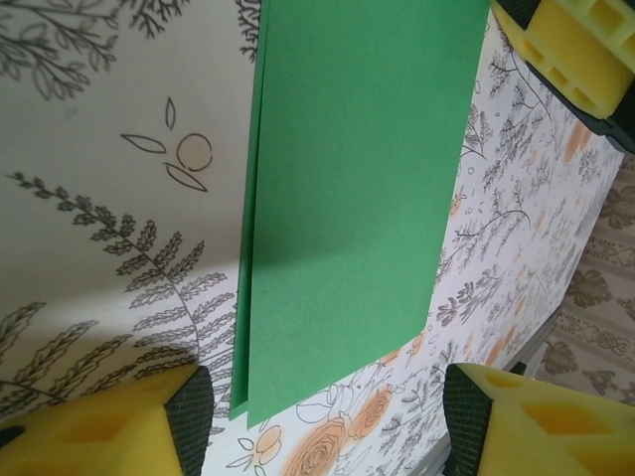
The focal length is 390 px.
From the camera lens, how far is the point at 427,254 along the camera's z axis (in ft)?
0.548

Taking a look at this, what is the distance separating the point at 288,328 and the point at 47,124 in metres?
0.078

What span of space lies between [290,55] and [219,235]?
41 millimetres

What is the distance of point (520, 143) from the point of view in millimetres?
205

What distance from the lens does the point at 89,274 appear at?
0.222ft

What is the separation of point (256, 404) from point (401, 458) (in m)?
0.188

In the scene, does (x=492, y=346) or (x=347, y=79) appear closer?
(x=347, y=79)

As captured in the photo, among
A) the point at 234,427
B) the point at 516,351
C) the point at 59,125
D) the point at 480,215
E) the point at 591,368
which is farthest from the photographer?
the point at 591,368

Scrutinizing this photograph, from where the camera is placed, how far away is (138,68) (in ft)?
0.202

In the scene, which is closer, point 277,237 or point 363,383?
point 277,237

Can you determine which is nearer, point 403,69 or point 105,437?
point 105,437

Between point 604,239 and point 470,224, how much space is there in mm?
547

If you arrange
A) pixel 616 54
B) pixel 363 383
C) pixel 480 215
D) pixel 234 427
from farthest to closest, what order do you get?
1. pixel 480 215
2. pixel 363 383
3. pixel 234 427
4. pixel 616 54

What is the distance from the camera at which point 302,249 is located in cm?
10.6

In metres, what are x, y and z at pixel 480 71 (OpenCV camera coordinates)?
(0.061, -0.063, 0.145)

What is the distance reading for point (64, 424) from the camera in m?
0.065

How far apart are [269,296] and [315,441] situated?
85mm

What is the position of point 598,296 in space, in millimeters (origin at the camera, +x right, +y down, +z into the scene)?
(454, 95, 615)

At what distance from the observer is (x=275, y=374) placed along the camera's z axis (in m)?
0.117

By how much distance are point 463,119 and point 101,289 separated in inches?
5.31

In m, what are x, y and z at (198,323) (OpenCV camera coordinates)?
(-0.028, 0.020, 0.089)

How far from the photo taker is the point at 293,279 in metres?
0.108

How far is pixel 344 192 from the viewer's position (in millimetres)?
110
